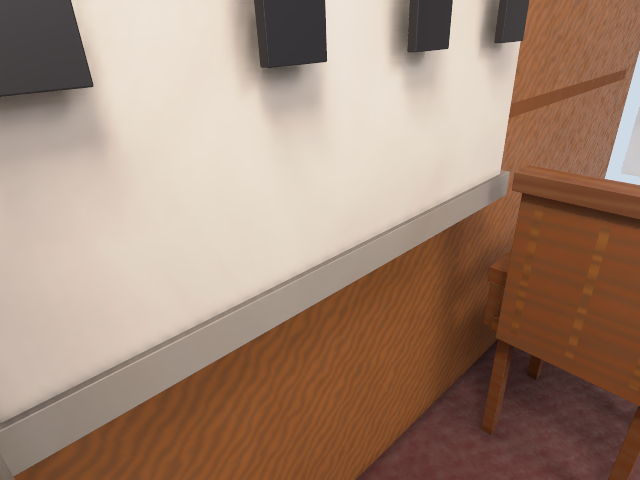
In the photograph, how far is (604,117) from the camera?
206.1 centimetres

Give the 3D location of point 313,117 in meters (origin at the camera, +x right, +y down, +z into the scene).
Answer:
(-0.010, -0.188, 0.643)

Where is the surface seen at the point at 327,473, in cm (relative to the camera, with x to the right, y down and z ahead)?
(2.2, 69.0, 123.8)

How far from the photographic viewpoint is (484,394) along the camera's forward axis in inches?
66.03

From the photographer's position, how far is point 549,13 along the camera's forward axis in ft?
4.330

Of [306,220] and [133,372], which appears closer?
[133,372]

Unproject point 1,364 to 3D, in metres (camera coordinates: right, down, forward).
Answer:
(-0.342, 0.134, 0.450)

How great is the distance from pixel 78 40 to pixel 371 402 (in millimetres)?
1204

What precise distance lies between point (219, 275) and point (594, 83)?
1.933 meters

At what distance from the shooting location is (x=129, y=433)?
28.32 inches

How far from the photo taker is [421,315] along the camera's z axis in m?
1.346

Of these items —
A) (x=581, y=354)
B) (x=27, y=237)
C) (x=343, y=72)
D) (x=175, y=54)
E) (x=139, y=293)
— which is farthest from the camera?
(x=581, y=354)

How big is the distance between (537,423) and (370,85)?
4.752 feet

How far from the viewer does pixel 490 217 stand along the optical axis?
148.5cm

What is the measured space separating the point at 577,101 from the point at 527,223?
978mm

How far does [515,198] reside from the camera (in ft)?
5.218

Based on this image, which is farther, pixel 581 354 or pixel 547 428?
pixel 547 428

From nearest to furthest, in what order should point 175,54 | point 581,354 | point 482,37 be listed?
point 175,54 → point 482,37 → point 581,354

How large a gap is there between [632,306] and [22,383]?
3.868 ft

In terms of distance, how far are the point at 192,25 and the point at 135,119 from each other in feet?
0.415

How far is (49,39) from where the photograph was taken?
35.5cm

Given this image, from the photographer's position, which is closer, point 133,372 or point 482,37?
point 133,372

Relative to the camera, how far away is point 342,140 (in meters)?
0.702
